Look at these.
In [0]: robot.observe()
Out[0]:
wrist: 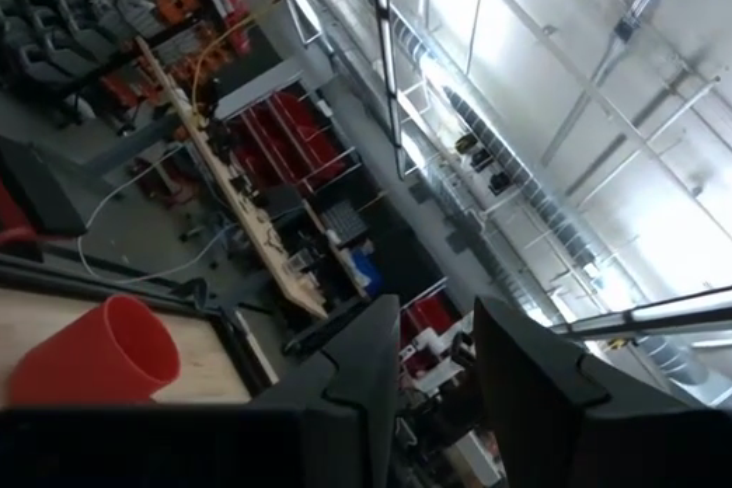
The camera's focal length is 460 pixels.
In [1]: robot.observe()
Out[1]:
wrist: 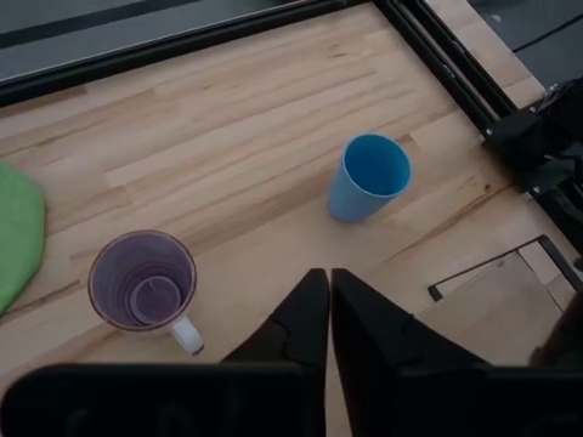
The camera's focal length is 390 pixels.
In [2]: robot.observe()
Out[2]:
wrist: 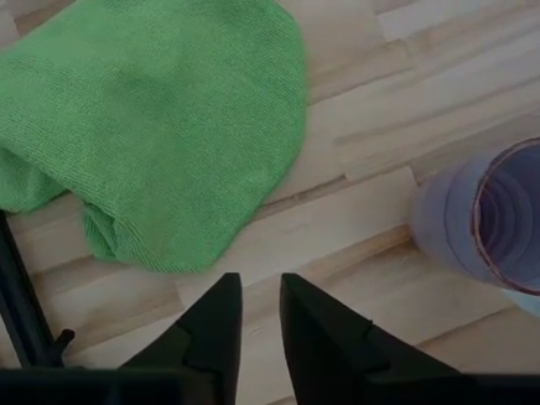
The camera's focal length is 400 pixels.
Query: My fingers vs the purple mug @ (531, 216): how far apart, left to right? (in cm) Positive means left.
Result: -19.2
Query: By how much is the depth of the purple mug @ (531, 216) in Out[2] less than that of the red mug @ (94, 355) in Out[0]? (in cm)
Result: 6.9
